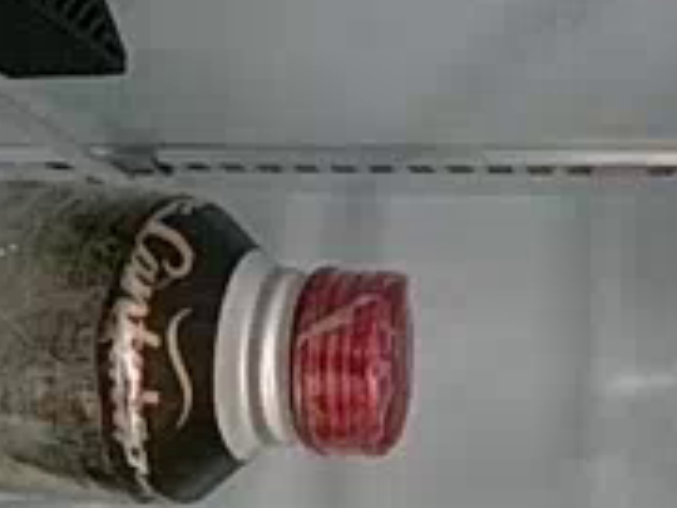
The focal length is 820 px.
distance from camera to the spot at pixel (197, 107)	0.266 m
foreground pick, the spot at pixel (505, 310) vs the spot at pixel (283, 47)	the spot at pixel (283, 47)
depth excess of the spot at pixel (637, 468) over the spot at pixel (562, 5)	0.097 m
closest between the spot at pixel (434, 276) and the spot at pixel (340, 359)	the spot at pixel (340, 359)
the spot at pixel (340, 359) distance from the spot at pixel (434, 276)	0.163 m
